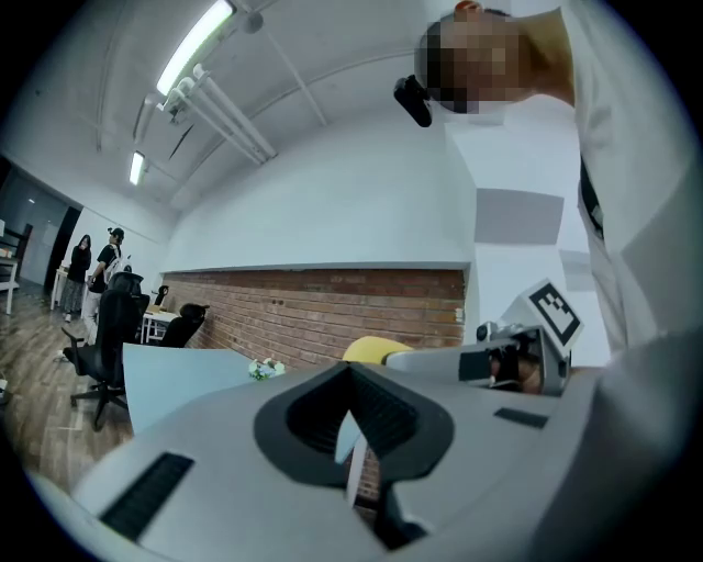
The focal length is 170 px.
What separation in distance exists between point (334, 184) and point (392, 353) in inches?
44.19

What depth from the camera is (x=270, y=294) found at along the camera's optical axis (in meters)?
1.122

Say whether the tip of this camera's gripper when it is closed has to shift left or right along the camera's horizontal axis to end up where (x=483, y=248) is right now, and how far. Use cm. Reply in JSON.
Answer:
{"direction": "right", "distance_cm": 51.8}

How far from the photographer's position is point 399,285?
819mm

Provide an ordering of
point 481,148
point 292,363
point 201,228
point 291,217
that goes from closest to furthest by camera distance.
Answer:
point 481,148 < point 292,363 < point 291,217 < point 201,228

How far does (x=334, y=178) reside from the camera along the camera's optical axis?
40.31 inches

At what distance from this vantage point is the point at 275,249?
1024 millimetres

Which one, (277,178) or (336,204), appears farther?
(277,178)

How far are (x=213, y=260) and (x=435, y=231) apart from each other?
1.862 meters

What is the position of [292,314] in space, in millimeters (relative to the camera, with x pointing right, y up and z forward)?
(-369, -226, 1004)

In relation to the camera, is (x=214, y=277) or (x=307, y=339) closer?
(x=307, y=339)

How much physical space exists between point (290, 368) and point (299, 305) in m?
0.391

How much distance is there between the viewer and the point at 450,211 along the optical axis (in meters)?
0.686

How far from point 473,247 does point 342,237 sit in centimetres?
61.7

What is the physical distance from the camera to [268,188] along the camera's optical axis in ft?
4.352

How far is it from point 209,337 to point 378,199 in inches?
75.77

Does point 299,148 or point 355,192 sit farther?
point 299,148

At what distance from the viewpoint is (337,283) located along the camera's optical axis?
0.949 meters

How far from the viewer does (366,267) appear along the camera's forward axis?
2.703 ft

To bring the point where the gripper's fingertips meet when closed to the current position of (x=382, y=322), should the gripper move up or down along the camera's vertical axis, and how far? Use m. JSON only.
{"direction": "down", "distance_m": 0.161}

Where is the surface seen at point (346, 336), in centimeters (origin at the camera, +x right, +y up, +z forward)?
(-2.3, -30.2, 84.0)

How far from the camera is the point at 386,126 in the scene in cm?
103.9

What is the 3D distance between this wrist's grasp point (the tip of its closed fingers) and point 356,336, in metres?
0.752

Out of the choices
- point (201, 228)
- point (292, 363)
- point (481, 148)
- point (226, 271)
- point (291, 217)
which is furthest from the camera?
point (201, 228)

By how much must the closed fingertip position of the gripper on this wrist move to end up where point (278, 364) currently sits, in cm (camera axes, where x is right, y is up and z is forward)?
(-28.5, -27.7, 45.3)

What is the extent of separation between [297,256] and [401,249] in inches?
22.82

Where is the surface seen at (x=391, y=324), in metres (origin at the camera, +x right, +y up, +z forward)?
(0.198, -0.222, 0.778)
